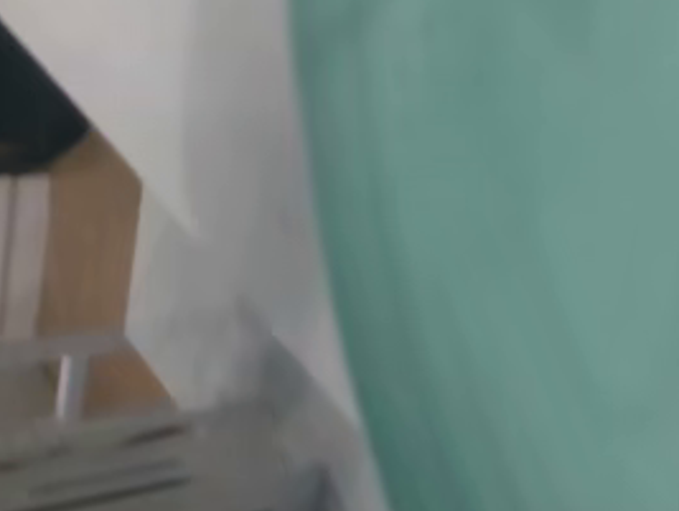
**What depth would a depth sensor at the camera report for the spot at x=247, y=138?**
~0.569 meters

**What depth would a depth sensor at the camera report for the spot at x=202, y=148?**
~0.601 meters

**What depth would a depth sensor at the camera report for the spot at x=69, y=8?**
~0.701 meters

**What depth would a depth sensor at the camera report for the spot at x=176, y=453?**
~1.370 meters

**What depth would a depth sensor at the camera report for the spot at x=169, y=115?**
~0.625 meters

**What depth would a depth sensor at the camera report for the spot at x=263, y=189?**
~0.563 meters

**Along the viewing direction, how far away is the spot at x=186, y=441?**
~1.385 meters

